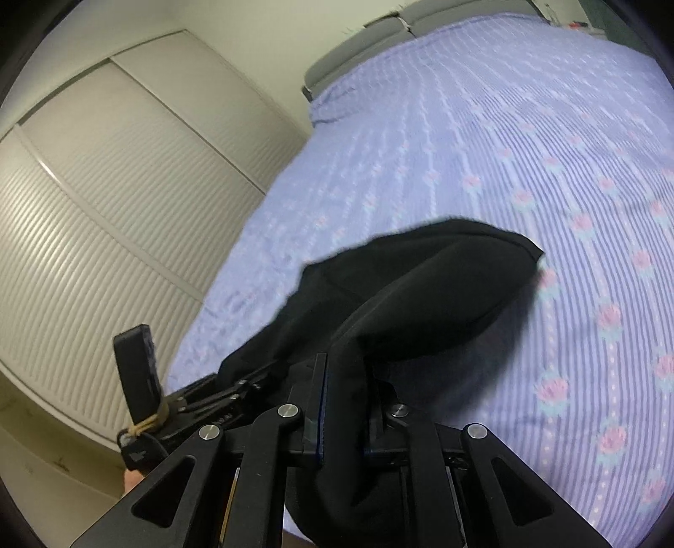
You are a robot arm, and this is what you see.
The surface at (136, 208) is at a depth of 97.8 centimeters.
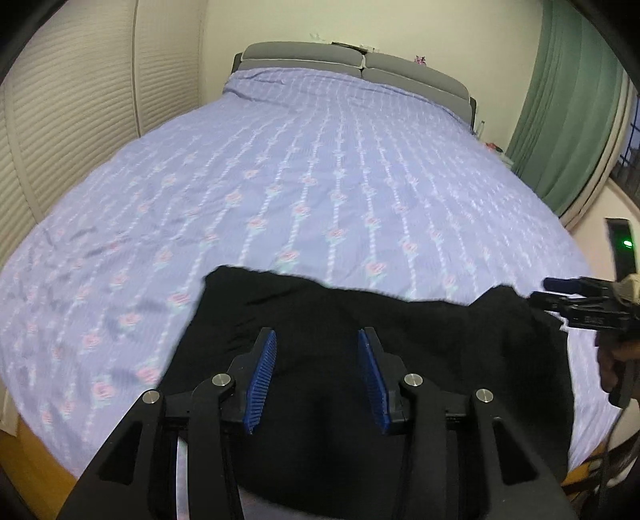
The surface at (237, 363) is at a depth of 8.8 centimeters.
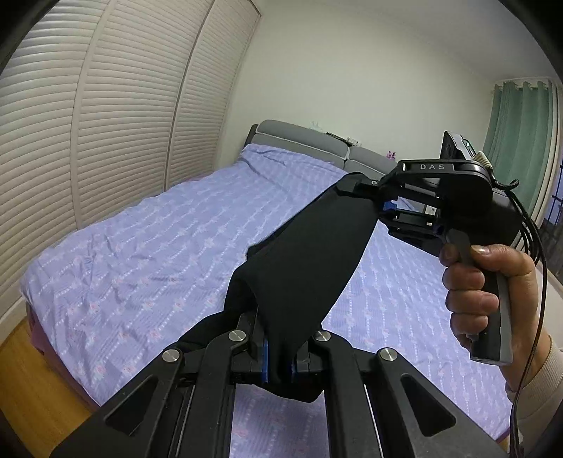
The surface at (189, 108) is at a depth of 142.4 centimeters.
